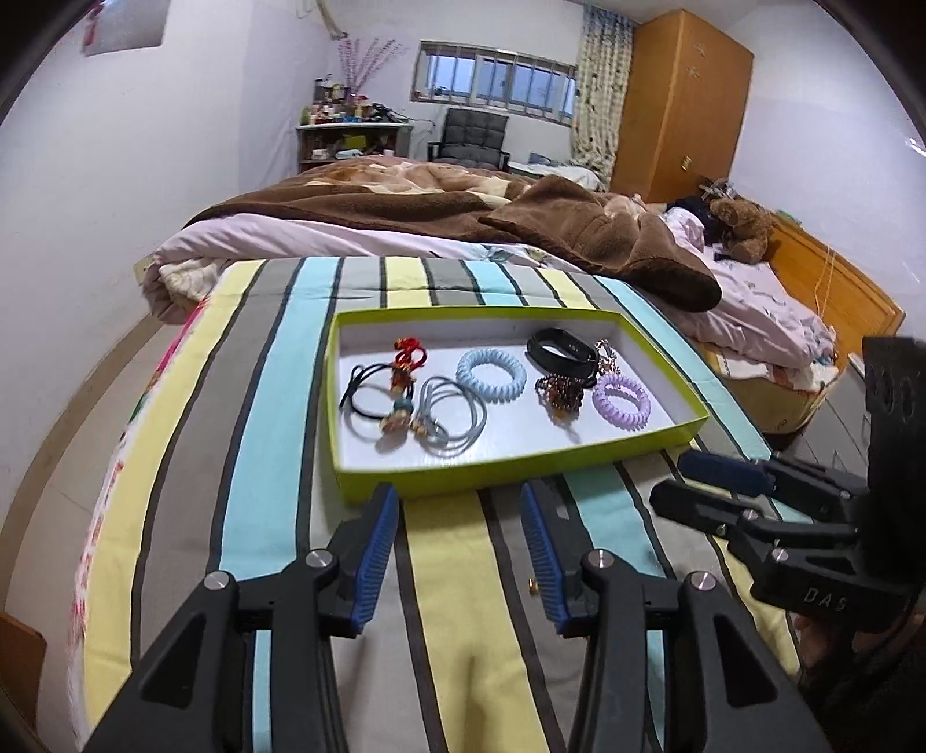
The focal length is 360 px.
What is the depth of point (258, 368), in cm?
25.0
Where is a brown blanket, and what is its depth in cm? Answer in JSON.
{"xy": [451, 202], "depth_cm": 73.3}
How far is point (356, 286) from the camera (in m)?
0.356
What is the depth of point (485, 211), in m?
0.764
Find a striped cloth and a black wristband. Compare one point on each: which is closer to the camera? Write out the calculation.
Striped cloth: pixel (223, 476), depth ≈ 17.7 cm
Black wristband: pixel (580, 367), depth ≈ 27.9 cm
Compare the depths: 17.7 < 27.9
Closer: striped cloth
